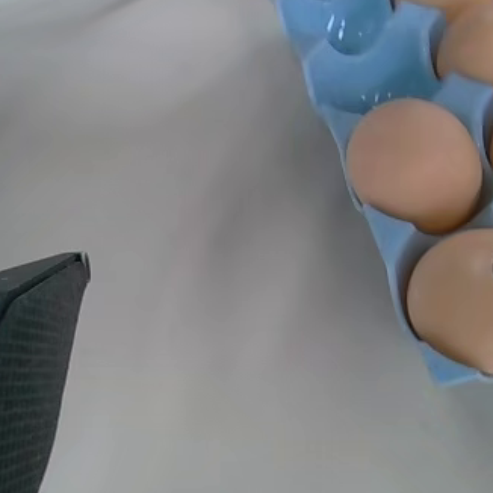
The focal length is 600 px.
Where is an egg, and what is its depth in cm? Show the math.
Pixel: (413, 161)
Edge pixels: (352, 132), (480, 191)
Size in pixels = sqrt((480 - 352)^2 + (191 - 132)^2) = 141 px
Real size: about 4.2 cm
Distance = focal length * real size / size in pixels = 600 * 4.2 / 141 = 17.9 cm
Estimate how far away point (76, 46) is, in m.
0.30
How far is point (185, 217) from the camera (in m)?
0.22
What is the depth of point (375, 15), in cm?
25.4
